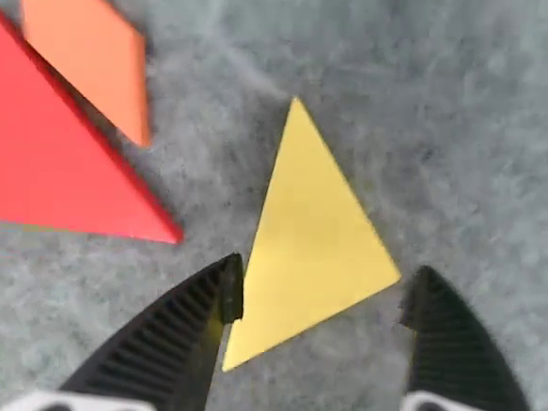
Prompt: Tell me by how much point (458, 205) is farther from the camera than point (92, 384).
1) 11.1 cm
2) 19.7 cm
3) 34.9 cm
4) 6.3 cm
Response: 4

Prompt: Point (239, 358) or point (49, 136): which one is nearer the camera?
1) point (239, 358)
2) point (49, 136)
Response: 2

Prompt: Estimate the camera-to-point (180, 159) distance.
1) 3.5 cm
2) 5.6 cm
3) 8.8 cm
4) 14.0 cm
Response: 4

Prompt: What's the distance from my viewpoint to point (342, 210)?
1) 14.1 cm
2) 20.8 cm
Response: 1

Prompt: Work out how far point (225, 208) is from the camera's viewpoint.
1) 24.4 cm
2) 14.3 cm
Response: 2

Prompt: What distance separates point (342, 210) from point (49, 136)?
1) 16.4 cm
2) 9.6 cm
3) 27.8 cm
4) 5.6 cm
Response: 2

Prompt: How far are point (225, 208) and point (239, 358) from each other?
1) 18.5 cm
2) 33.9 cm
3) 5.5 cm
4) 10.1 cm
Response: 3

